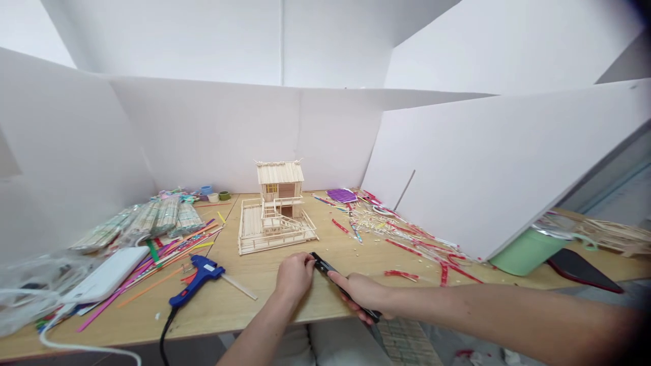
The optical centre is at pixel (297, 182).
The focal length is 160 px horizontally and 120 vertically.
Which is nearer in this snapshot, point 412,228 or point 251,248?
point 251,248

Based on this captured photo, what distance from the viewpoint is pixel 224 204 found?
28.07 inches

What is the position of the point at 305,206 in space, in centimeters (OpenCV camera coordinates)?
(3.7, 14.2, 71.9)

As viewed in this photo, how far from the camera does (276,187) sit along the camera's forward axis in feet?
1.800

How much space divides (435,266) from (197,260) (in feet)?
2.002

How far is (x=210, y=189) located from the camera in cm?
74.1

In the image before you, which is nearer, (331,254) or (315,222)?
(331,254)

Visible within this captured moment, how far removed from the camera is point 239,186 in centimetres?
81.3

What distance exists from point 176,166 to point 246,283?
2.301ft

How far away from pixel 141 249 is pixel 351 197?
0.791 m

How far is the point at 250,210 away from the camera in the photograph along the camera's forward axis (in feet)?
2.125

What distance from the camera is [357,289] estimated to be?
28.4cm

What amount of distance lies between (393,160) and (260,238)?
76.0cm

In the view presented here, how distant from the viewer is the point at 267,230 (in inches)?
19.20

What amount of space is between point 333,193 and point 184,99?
2.796 ft

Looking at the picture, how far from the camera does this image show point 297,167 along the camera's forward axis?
0.557m

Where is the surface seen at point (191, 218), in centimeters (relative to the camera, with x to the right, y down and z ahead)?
(-38.1, 17.4, 57.6)

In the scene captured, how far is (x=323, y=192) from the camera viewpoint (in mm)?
849

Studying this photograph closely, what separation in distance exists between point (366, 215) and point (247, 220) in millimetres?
469

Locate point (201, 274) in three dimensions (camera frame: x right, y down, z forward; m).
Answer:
(-0.218, 0.277, 0.361)
